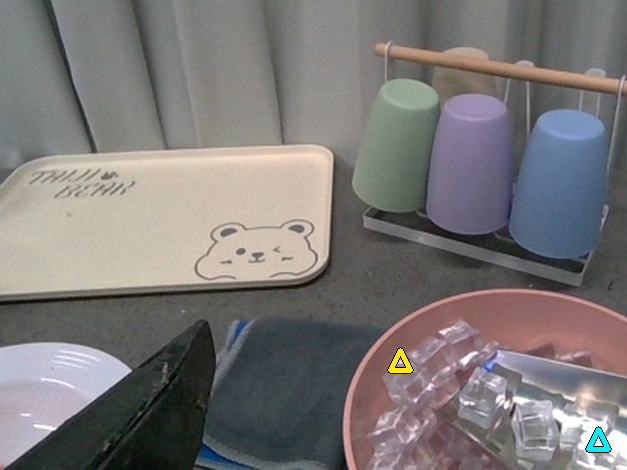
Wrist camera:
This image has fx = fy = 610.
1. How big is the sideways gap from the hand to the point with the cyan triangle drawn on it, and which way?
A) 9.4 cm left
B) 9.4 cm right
B)
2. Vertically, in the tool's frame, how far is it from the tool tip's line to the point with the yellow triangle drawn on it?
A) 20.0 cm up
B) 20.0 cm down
B)
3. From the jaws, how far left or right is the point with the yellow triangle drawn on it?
0.9 cm left.
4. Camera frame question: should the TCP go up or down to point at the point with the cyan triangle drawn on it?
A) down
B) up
A)
